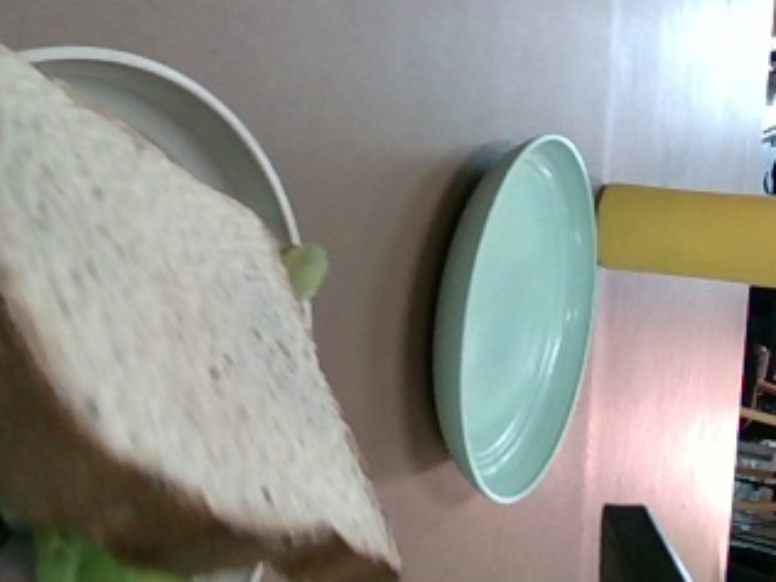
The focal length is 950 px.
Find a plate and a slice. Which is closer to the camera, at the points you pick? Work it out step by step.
Plate: at (516, 295), depth ≈ 55.2 cm
Slice: at (97, 320), depth ≈ 14.7 cm
Depths: 14.7 < 55.2
Closer: slice
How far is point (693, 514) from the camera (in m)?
1.187
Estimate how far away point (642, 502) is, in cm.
92.2
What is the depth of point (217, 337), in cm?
17.2
